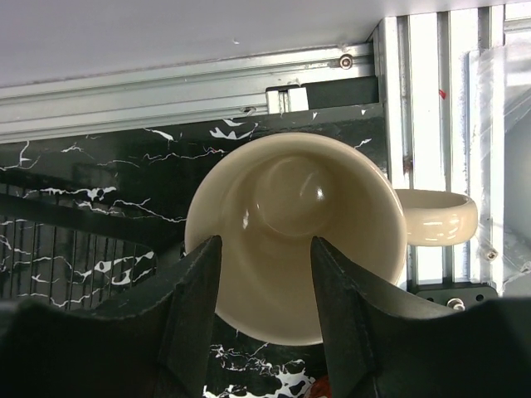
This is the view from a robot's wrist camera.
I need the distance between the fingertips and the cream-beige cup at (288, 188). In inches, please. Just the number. 4.7
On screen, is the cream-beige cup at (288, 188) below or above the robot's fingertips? above
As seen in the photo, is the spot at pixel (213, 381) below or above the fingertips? below
